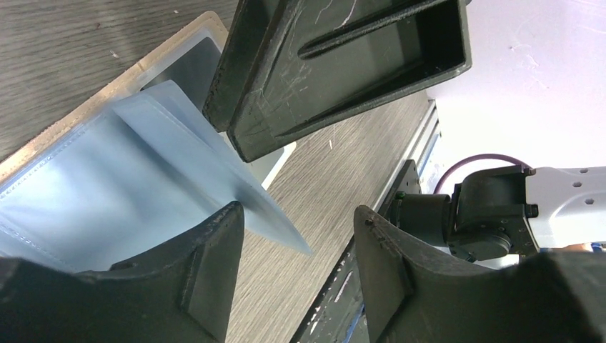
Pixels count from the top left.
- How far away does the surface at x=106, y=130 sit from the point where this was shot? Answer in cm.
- ~12.9 cm.
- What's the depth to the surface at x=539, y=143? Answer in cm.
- ~54.6 cm.
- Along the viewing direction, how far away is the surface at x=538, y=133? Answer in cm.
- ~53.7 cm.
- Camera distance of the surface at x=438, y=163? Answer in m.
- ~0.599 m.
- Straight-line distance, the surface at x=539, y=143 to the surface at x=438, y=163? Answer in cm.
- ~17.0 cm.
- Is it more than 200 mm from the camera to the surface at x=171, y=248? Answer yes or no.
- No.
